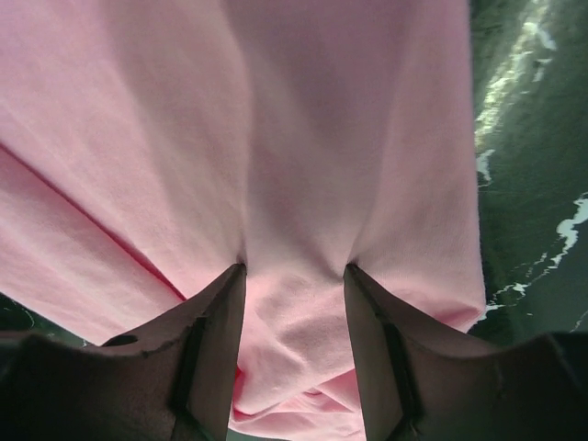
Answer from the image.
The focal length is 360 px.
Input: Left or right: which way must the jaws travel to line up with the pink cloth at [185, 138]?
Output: My answer: left.
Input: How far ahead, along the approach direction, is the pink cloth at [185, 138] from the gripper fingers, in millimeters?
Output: I'd say 7 millimeters.
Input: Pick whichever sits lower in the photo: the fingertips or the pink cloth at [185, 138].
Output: In the photo, the fingertips appear lower than the pink cloth at [185, 138].
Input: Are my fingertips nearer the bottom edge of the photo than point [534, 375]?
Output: No.
